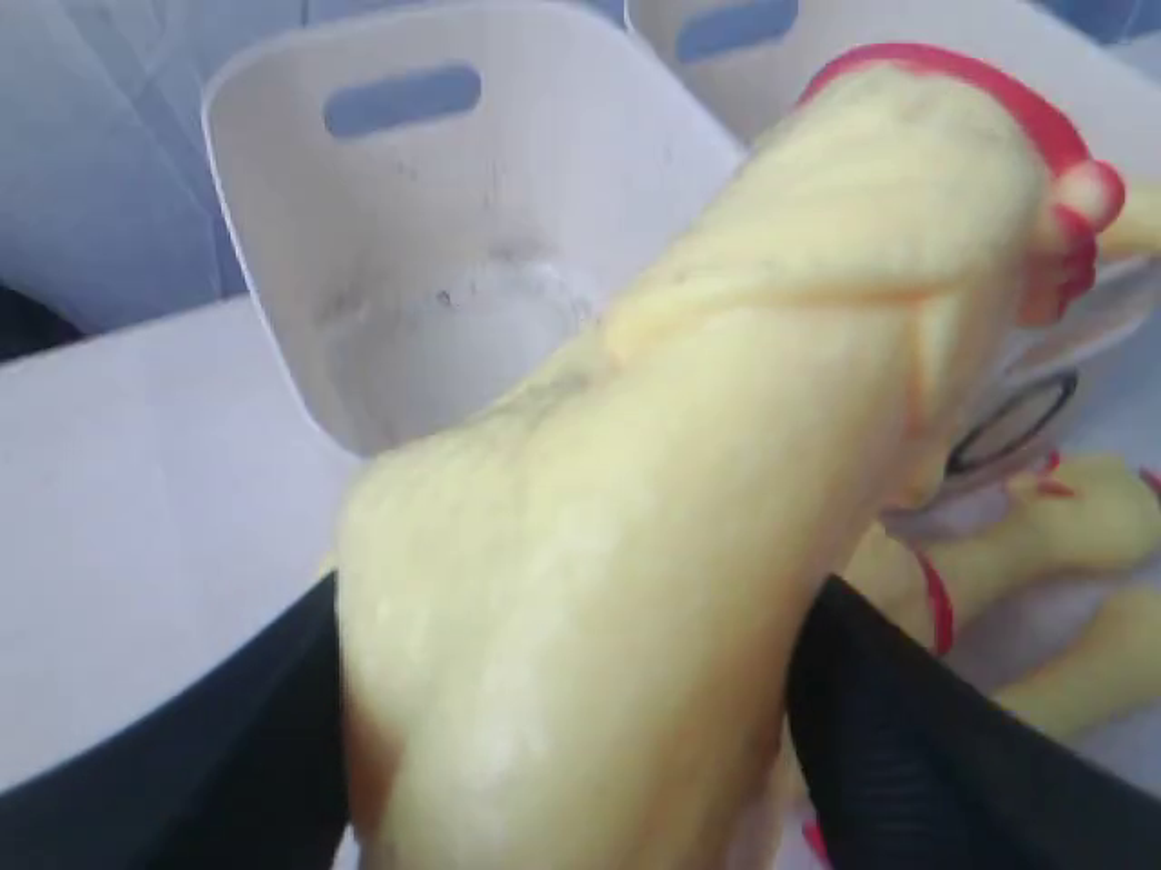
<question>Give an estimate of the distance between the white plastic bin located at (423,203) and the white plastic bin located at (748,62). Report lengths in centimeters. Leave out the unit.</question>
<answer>19.3</answer>
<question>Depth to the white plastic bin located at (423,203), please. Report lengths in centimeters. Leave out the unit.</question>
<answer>45.9</answer>
